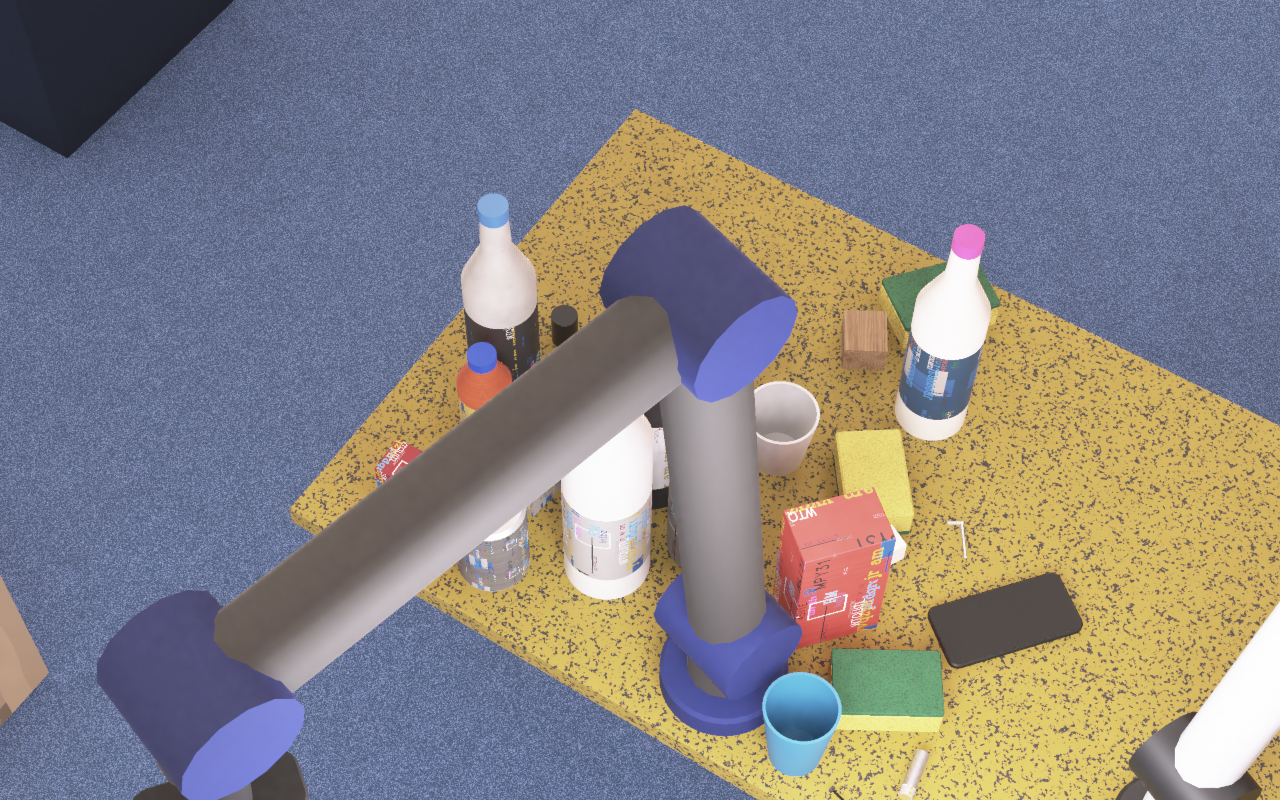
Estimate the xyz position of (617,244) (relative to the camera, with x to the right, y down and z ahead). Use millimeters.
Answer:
(-26, -177, 2363)

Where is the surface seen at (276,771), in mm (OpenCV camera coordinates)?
(-266, 272, 1525)

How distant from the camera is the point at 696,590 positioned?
1.829m

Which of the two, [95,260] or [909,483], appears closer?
[909,483]

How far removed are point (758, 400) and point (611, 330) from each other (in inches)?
29.51

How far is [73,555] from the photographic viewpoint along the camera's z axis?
2.953 meters

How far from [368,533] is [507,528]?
641 mm

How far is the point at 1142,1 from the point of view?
3583 mm

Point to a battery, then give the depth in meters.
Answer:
(913,774), 1.989 meters

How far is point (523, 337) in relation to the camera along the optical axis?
2.136m

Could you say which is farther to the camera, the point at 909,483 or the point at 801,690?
the point at 909,483

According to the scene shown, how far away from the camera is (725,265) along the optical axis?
4.716 feet

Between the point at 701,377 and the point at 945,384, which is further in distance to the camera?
the point at 945,384

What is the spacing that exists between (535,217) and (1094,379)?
126.0 cm

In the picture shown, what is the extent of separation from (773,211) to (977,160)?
3.535ft

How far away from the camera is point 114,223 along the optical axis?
328.9 centimetres

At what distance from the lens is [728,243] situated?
1.467 m

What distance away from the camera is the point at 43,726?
9.203 ft
